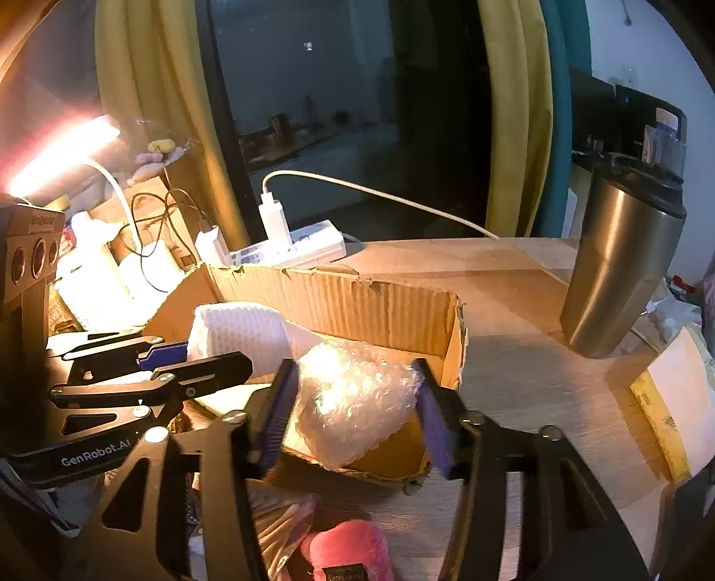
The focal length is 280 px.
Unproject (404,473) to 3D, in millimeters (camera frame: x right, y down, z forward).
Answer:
(33, 119, 150)

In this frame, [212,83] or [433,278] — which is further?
[212,83]

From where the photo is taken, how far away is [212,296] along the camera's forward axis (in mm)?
284

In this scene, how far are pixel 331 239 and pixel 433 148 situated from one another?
53.8 cm

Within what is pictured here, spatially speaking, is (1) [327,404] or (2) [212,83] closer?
(1) [327,404]

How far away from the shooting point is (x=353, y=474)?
0.339 ft

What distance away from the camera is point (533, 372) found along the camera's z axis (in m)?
0.19

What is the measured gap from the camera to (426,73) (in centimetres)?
54.5

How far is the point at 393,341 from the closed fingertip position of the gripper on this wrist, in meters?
0.10

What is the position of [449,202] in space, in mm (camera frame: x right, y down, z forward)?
(298, -279, 789)

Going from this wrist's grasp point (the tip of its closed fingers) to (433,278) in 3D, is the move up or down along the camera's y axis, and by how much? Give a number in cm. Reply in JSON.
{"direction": "up", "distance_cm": 5.2}

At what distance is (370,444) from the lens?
0.09m

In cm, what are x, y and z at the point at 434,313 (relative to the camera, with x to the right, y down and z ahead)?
(5.8, 1.5, 19.1)

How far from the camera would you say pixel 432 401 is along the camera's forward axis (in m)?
0.09

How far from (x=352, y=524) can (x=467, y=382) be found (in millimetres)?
136

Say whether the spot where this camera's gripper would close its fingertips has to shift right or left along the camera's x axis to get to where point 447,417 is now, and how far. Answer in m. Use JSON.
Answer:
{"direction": "right", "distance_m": 0.028}

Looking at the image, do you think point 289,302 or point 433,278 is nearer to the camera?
point 289,302

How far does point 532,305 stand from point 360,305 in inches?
7.13

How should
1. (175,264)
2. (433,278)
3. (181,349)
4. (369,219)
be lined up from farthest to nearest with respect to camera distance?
(369,219) > (175,264) > (433,278) > (181,349)

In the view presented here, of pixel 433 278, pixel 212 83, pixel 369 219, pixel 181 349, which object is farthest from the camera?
pixel 369 219

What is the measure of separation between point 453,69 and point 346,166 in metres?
0.43

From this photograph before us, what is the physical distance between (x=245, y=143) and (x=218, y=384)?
2.119ft

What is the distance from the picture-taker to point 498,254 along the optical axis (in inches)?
12.27

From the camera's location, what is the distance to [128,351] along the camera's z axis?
125 millimetres

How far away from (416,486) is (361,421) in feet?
0.17

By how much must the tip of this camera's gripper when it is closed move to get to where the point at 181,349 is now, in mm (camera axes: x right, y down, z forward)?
(-102, -3, 7)

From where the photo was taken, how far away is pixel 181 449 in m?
0.06
